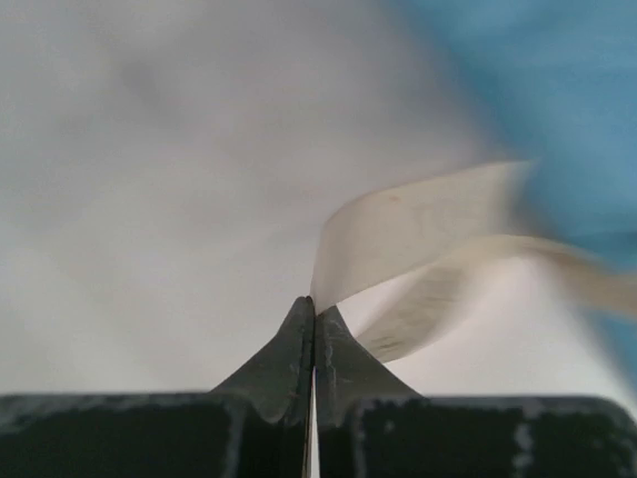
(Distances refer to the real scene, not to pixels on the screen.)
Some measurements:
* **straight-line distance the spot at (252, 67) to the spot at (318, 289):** 0.12 m
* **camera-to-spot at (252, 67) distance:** 0.23 m
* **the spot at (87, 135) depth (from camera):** 0.23 m
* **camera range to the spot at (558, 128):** 0.20 m
